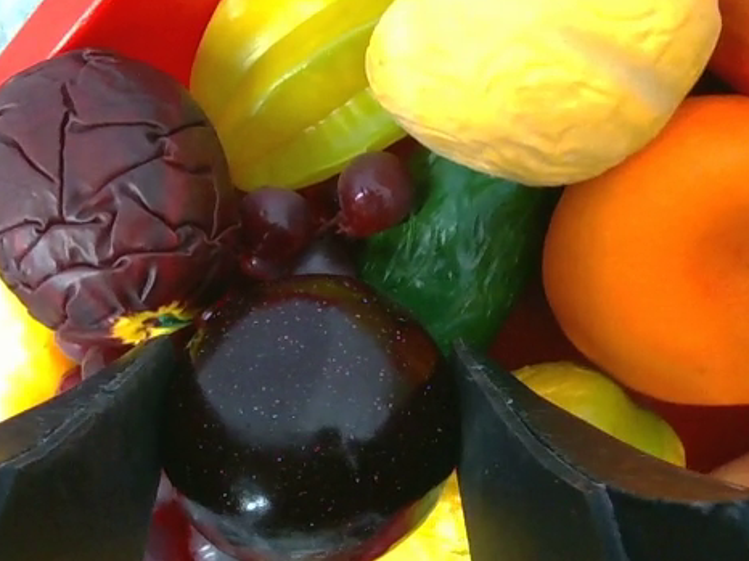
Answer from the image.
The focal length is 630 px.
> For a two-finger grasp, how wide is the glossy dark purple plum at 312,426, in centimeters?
6.0 centimeters
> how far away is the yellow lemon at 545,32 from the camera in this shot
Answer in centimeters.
10.7 centimeters
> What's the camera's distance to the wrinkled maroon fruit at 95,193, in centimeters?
13.3 centimeters
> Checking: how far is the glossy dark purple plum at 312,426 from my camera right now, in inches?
4.6 inches
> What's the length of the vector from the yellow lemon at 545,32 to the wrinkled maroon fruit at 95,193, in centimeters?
9.3 centimeters
